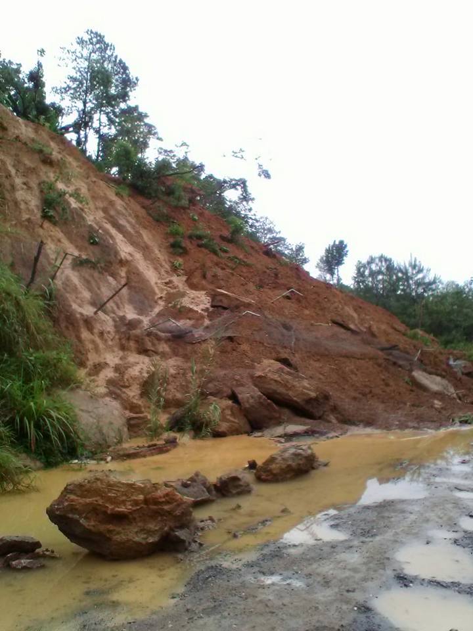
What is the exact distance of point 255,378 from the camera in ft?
34.5

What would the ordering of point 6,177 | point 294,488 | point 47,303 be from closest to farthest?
1. point 294,488
2. point 47,303
3. point 6,177

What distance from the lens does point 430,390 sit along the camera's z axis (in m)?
14.0

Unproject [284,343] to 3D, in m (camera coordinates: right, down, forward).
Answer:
(1.04, 0.61, 12.95)

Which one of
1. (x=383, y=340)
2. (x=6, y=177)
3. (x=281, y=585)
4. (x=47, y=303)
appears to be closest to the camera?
(x=281, y=585)

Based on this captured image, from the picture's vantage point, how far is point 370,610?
291 cm

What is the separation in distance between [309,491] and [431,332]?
18805mm

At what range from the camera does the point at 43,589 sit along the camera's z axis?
3453 mm

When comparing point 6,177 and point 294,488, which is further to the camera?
point 6,177

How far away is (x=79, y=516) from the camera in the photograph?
3902 millimetres

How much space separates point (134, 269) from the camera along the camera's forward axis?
13.0m

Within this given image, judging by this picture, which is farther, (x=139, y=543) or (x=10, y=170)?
(x=10, y=170)

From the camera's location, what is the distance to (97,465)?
6852mm

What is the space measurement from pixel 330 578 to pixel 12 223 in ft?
31.9

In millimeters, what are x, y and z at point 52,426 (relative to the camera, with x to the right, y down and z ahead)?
(-2156, 1300, 6949)

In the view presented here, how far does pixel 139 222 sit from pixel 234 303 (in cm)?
359

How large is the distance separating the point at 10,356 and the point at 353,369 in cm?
792

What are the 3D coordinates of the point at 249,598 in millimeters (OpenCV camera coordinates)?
(72, 1503, 3145)

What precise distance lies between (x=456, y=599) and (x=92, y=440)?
536 cm

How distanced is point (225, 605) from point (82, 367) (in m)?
6.99

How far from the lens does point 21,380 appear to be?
23.9ft

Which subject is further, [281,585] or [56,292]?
[56,292]

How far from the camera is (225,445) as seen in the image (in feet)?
27.6
